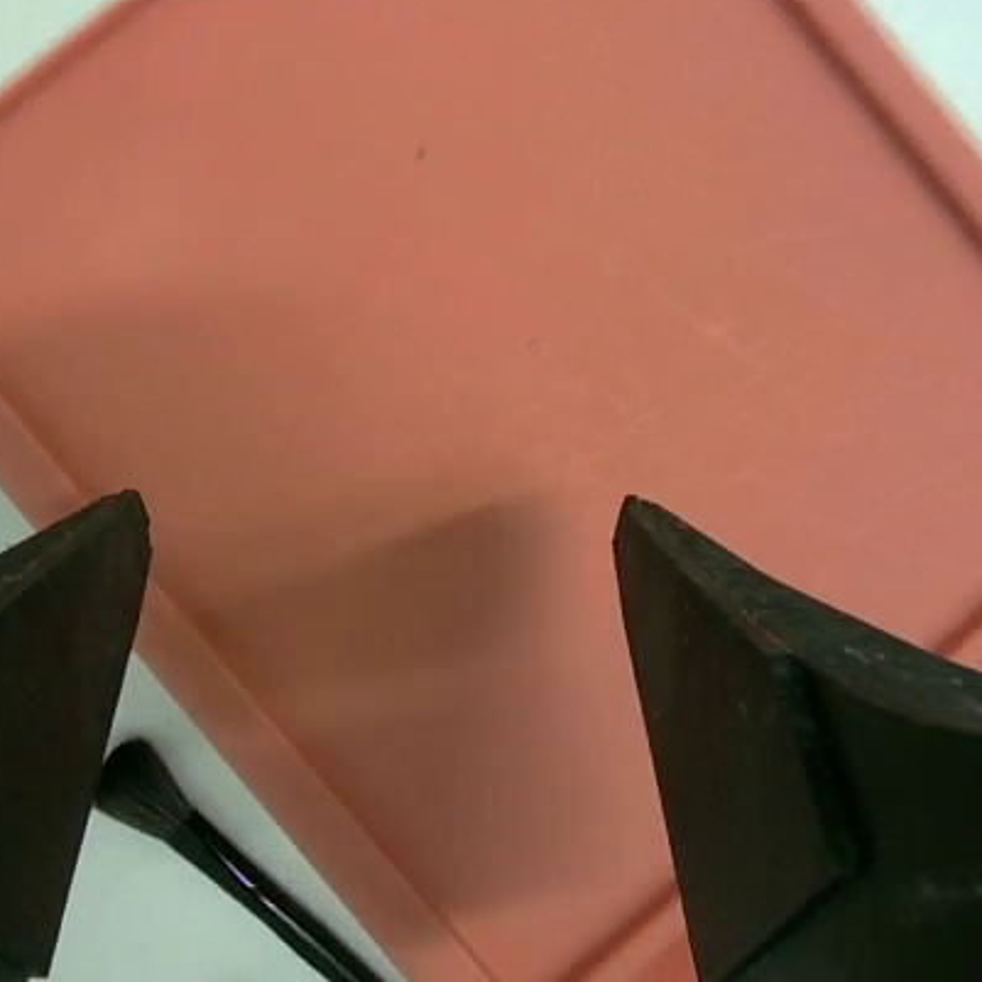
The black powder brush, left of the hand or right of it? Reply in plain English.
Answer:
It's left for the black powder brush.
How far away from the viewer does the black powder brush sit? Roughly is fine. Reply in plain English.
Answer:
Somewhere near 12 inches.
